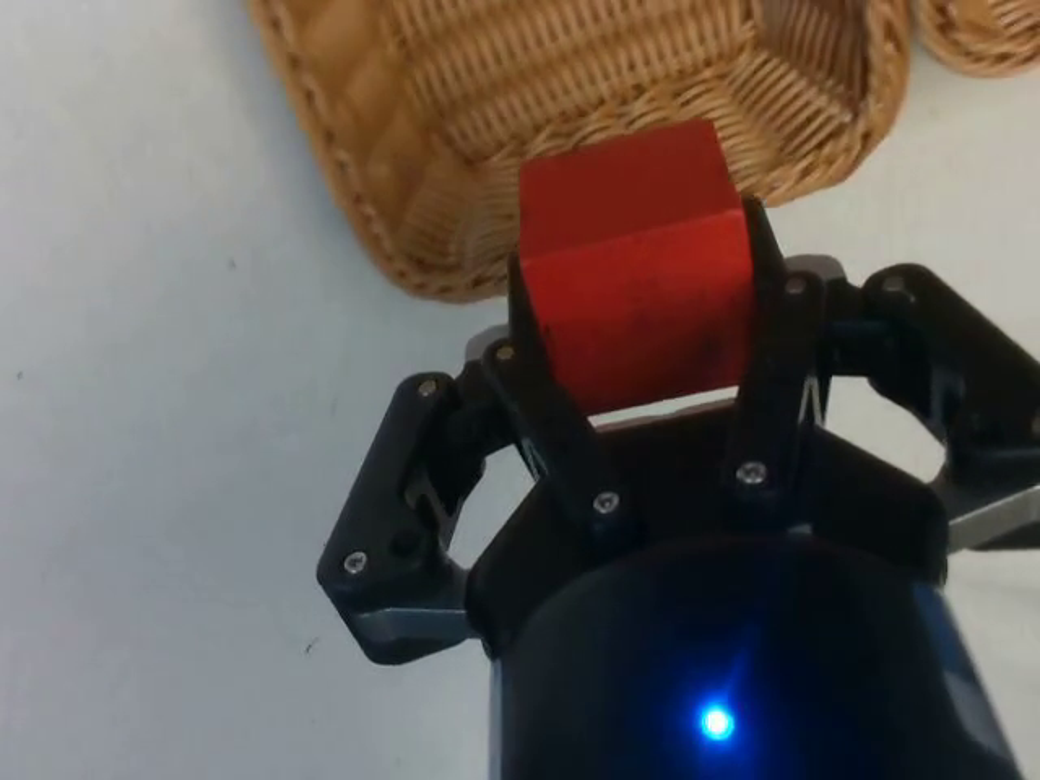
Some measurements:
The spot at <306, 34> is 2 inches above the tabletop.
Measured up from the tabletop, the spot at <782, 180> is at 2 inches.
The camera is 15 inches above the tabletop.
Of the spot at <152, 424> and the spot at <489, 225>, the spot at <489, 225> is higher.
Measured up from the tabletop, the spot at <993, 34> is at 2 inches.
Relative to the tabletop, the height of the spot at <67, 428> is 0 inches.
